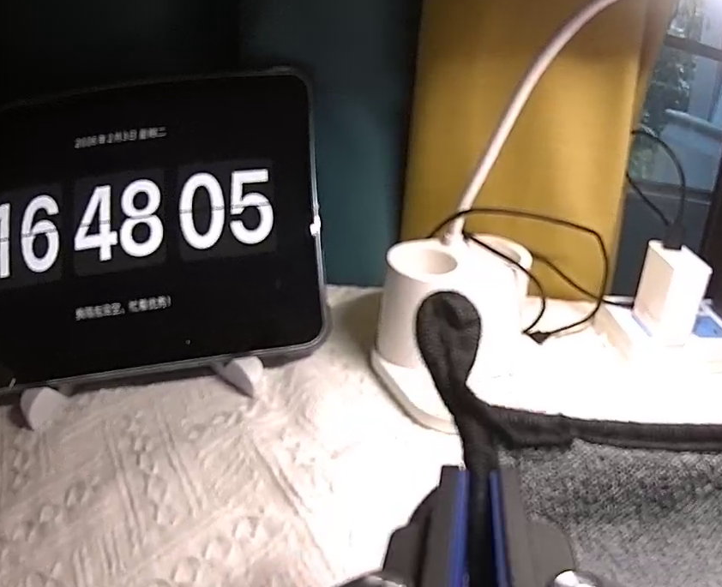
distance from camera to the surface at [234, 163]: 12in
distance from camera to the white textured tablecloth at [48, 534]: 8in
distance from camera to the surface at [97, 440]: 10in
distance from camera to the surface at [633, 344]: 12in
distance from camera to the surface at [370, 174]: 14in
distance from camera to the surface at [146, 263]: 12in
